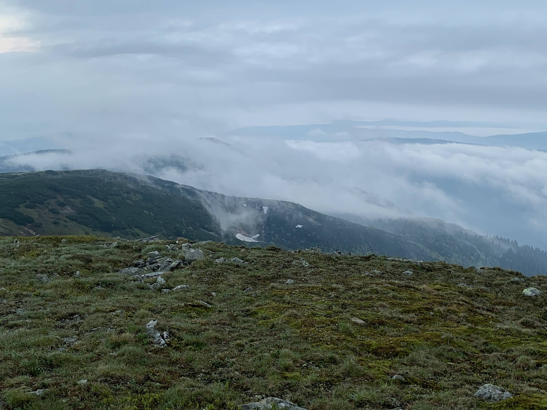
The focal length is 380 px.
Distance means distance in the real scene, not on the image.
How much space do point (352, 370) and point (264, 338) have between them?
462cm

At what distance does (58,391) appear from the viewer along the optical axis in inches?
452

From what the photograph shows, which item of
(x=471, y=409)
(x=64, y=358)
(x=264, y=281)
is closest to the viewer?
(x=471, y=409)

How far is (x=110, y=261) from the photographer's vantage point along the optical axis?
33562mm

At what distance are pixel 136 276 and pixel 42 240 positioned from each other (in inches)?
795

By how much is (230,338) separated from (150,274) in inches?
586

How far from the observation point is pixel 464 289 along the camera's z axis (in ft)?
95.4

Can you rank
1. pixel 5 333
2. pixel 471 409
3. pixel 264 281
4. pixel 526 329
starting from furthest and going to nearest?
pixel 264 281
pixel 526 329
pixel 5 333
pixel 471 409

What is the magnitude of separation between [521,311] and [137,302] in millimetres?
24248

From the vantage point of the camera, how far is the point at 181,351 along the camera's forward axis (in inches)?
602

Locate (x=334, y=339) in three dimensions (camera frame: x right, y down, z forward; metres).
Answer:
(2.67, 5.94, 16.72)

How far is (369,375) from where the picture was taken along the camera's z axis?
13.4 m

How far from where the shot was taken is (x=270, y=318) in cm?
1998

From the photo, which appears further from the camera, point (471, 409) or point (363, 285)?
point (363, 285)

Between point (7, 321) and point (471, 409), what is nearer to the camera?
point (471, 409)

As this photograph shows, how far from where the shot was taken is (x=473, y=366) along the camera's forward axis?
49.1 feet

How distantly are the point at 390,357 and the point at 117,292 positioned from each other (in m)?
17.9

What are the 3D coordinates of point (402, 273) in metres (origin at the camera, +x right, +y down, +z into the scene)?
(11.88, 6.30, 34.97)

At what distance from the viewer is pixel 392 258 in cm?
4162

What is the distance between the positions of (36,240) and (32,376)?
34627 millimetres

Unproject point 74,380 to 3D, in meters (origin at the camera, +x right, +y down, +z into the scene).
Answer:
(-6.33, 5.59, 12.08)

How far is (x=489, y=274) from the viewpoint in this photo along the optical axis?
3609 centimetres
